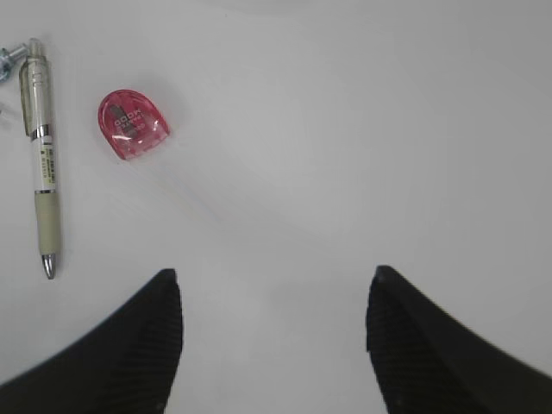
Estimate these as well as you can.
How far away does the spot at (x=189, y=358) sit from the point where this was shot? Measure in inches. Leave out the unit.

11.5

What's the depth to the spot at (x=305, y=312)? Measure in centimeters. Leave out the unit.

31.3

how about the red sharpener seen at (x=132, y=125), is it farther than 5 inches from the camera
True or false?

true

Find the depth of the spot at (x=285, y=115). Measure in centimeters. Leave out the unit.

31.0

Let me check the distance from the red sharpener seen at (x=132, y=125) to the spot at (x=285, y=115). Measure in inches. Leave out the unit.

4.2

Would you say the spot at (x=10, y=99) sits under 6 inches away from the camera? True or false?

false

